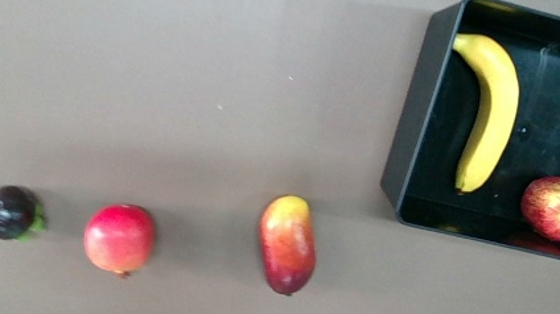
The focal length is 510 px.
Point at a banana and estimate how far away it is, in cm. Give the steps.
Location: (485, 56)
Edges: (485, 35), (488, 178)
Apparent size = sqrt((488 - 485)^2 + (178 - 35)^2) = 143 px
Real size ≈ 16.3 cm
Depth = focal length * real size / apparent size = 510 * 16.3 / 143 = 58.1 cm
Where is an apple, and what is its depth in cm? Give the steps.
Location: (559, 207)
Edges: (557, 177), (557, 240)
Apparent size = 240 - 177 = 63 px
Real size ≈ 7.5 cm
Depth = focal length * real size / apparent size = 510 * 7.5 / 63 = 60.7 cm
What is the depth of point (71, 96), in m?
0.595
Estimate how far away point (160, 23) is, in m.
0.576
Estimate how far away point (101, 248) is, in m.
0.572
